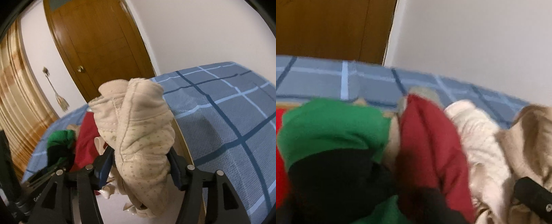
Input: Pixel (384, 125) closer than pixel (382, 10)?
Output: Yes
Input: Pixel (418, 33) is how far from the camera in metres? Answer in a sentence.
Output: The scene depth at pixel (418, 33) is 1.178 meters.
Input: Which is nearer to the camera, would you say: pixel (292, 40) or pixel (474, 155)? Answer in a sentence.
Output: Depth-wise, of pixel (292, 40) and pixel (474, 155), the nearer is pixel (474, 155).
